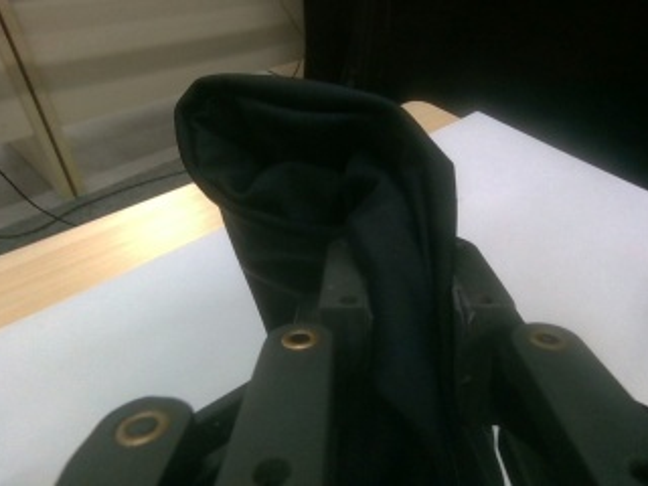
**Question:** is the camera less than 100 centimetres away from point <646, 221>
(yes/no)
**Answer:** Yes

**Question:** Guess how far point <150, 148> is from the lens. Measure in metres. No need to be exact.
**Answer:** 1.65 metres

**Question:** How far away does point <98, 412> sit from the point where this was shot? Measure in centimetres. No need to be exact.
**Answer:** 27 centimetres

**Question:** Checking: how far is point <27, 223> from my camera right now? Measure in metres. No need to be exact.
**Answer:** 1.34 metres

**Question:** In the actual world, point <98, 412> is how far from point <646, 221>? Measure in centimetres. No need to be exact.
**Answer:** 51 centimetres

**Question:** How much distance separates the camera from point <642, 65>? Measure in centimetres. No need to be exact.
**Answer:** 74 centimetres

